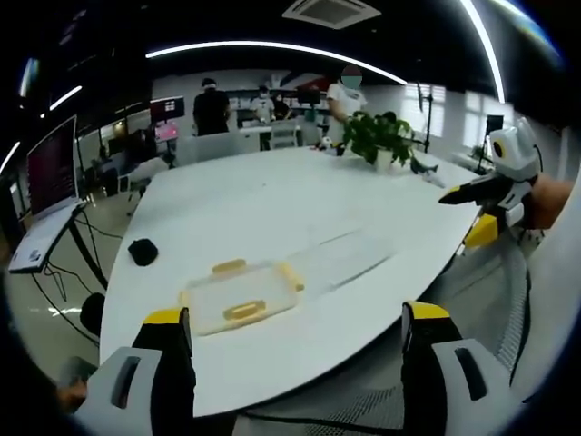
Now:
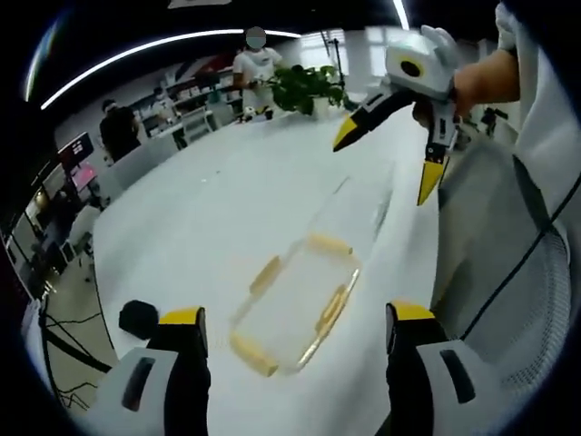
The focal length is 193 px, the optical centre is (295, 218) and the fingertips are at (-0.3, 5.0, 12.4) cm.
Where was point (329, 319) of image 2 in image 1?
[239, 317]
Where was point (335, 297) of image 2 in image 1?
[250, 305]
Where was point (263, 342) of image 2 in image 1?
[195, 305]
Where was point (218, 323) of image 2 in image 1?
[182, 279]
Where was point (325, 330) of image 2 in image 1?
[232, 322]
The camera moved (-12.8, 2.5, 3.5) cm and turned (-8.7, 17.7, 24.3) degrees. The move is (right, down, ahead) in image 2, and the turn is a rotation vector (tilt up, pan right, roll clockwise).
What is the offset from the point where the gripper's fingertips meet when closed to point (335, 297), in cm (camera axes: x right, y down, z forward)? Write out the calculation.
In image 1: (250, 305)
Lens distortion: small
Corrected for the turn = (250, 305) rotated by (8.7, -17.7, -24.3) degrees = (225, 302)
Shift in x = 225 - 335 = -110 px
Pixels from centre = 225 - 295 = -70 px
Depth = (focal length × move right - pixels from centre × move ahead) / shift = (193 × (-12.8) - (-70) × 3.5) / (-110) = (-2470.4 - (-245)) / (-110) = -2225.4 / (-110) = 20.2 cm
Right of the camera ≈ 4.5 cm
Down from the camera ≈ 8.9 cm
From the fingertips = (right, down, depth) - fingertips = (4.5, 8.9, 20.2) - (-0.3, 5.0, 12.4) = (4.8, 3.9, 7.8) cm
If I closed now, would that point be between the fingertips? no
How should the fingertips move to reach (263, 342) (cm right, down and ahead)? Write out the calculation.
In image 1: (195, 305)
Lens distortion: too large to triangulate
Depth by eye ≈ 19.3 cm
Right of the camera ≈ -3.8 cm
Down from the camera ≈ 14.7 cm
From the fingertips = (right, down, depth) - fingertips = (-3.8, 14.7, 19.3) - (-0.3, 5.0, 12.4) = (-3.5, 9.7, 6.9) cm
If I closed now, would that point be between the fingertips? no
